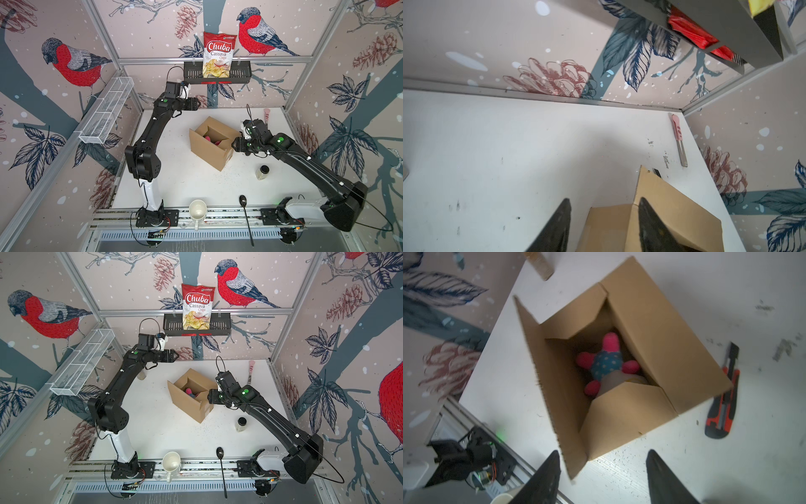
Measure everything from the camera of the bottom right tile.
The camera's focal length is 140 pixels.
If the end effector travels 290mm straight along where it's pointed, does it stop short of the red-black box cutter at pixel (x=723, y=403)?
No
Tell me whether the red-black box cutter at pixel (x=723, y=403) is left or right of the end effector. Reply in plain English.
In this image, the red-black box cutter at pixel (x=723, y=403) sits on the gripper's right.
